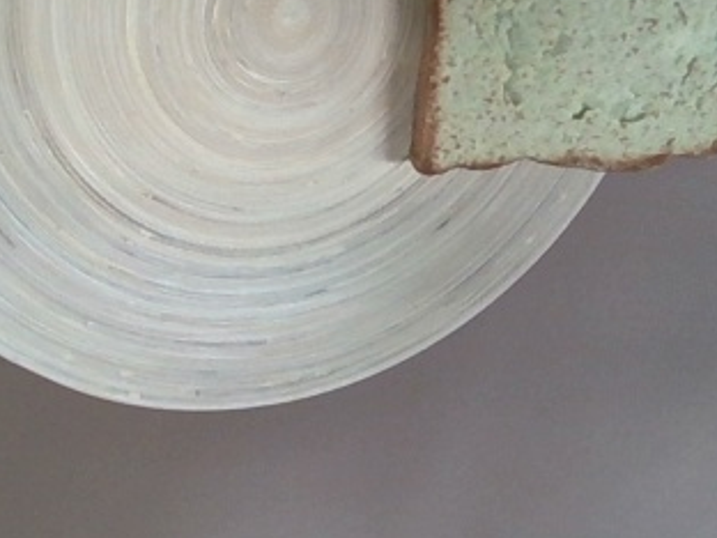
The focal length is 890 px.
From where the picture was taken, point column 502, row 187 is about 0.383 m away.
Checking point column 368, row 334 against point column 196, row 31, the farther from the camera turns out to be point column 368, row 334.
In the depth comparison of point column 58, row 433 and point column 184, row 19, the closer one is point column 184, row 19.
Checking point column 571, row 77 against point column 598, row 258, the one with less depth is point column 571, row 77.
